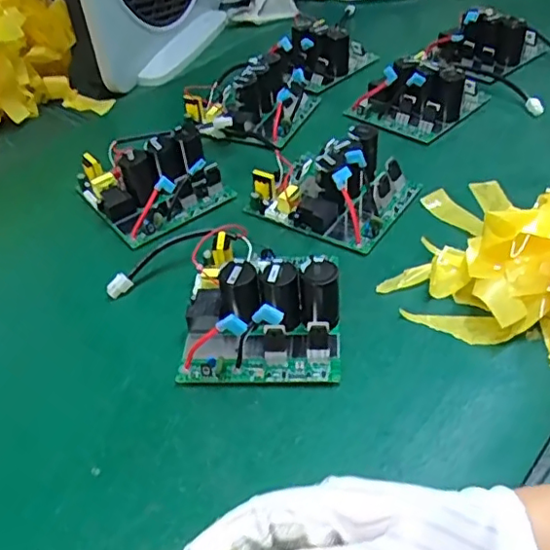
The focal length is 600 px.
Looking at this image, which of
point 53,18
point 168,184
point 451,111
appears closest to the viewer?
point 168,184

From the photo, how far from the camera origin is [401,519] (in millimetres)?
238

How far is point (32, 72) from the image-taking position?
759mm

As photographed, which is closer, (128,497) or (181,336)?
(128,497)

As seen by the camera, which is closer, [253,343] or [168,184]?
[253,343]

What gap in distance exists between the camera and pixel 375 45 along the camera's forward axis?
3.303 feet

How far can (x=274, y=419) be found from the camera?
41.9cm

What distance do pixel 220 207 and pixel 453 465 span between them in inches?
13.26

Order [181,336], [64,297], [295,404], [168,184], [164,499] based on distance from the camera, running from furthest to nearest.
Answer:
[168,184] > [64,297] > [181,336] > [295,404] > [164,499]

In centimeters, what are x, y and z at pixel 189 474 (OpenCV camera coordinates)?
(-5.6, 13.1, 39.2)

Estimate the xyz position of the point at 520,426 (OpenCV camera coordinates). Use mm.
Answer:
(162, 100, 393)

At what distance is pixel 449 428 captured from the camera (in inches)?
15.72

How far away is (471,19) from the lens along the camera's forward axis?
77.6cm

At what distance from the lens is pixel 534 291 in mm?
443

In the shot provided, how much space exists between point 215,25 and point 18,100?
364mm

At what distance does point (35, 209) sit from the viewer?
24.85 inches

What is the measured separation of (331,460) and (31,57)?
664 millimetres

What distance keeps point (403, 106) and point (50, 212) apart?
0.412 m

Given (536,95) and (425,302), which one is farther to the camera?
(536,95)

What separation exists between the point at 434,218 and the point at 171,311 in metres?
0.261

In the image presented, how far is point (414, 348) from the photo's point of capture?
1.492ft

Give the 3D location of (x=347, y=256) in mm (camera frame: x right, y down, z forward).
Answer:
(64, -16, 530)

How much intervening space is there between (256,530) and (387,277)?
306 millimetres
